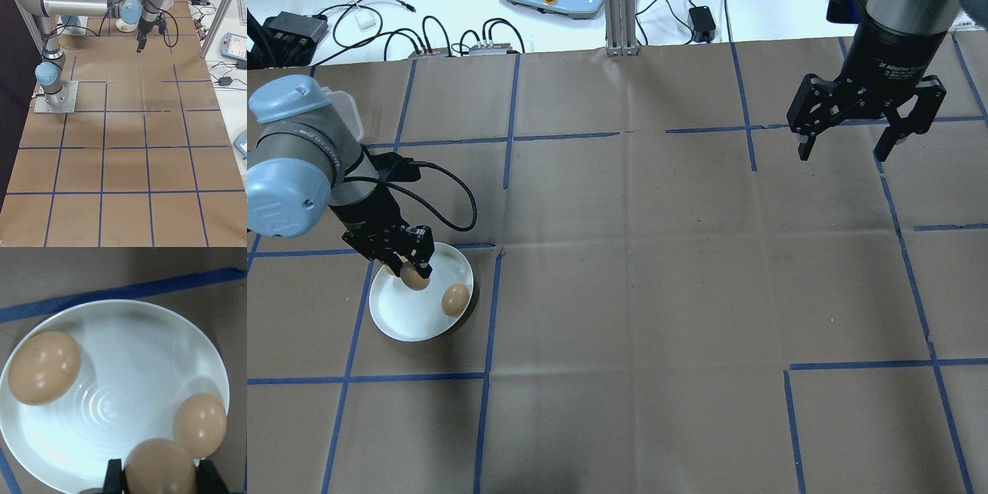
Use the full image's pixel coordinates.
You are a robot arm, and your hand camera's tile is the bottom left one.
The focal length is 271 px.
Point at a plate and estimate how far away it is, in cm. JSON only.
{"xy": [121, 352], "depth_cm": 20.9}
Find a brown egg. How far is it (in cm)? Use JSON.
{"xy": [160, 478], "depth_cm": 12.6}
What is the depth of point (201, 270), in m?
0.193
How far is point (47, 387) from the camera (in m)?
0.181
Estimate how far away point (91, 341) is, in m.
0.202
